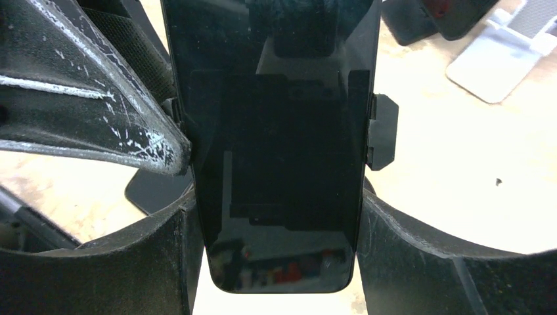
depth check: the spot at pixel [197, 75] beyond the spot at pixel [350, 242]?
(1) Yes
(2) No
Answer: (2)
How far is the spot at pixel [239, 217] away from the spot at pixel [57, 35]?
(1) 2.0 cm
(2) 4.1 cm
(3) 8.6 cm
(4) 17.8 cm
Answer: (3)
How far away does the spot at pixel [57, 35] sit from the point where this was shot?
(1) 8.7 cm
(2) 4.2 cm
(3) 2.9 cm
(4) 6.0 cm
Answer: (1)
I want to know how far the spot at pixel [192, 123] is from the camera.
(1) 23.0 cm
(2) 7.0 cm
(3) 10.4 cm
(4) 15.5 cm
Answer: (3)
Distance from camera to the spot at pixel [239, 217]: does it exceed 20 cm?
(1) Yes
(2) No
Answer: (2)
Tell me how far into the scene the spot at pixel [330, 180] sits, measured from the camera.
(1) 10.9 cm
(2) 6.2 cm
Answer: (1)
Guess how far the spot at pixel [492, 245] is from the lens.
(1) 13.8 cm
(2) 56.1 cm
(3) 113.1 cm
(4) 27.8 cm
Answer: (4)
